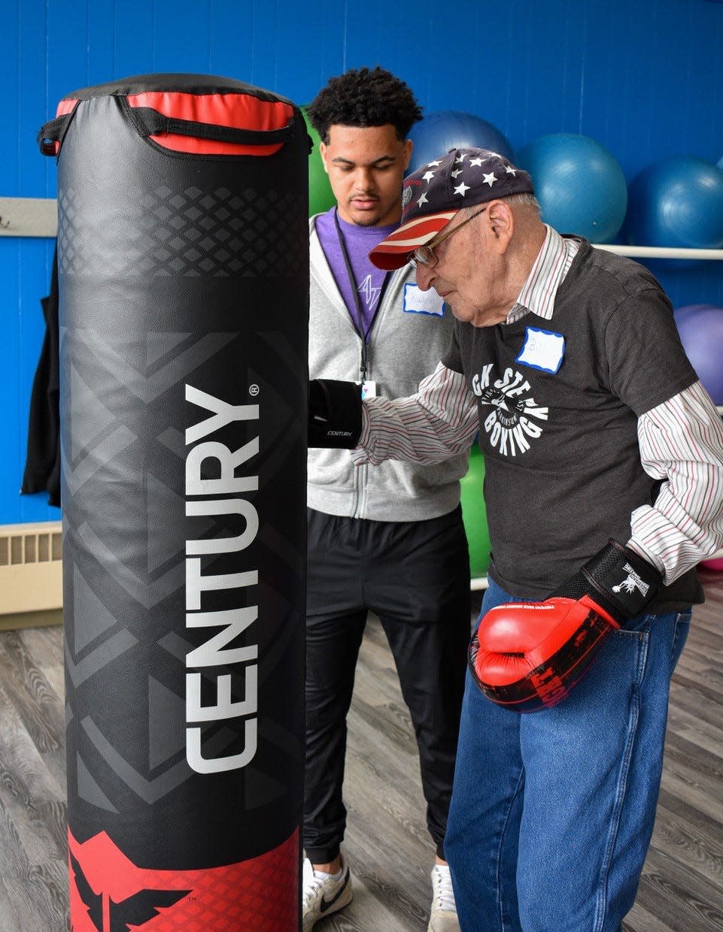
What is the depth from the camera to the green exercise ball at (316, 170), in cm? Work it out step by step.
Edge pixels: (305, 106), (313, 215)
Physical span across the line of sight ≈ 39.5 cm
Apparent span = sqrt((313 - 305)^2 + (215 - 106)^2) = 109 px
Focal length ≈ 960 px
Distance = focal length * physical span / apparent span = 960 * 39.5 / 109 = 347.9 cm
